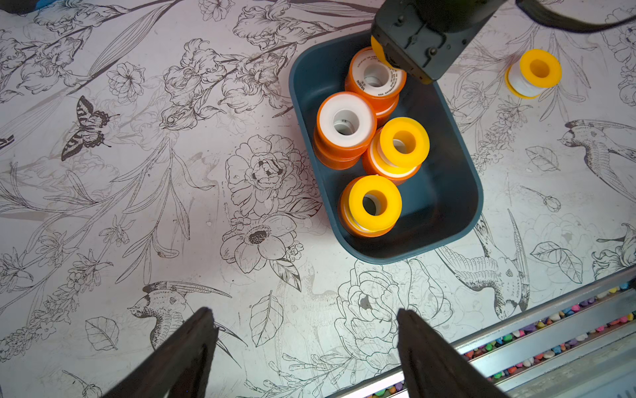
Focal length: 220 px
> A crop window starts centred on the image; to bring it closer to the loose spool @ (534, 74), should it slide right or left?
right
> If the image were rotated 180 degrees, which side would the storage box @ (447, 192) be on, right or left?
left
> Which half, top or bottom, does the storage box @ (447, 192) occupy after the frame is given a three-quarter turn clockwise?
top
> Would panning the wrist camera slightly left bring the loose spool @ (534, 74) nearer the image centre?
no
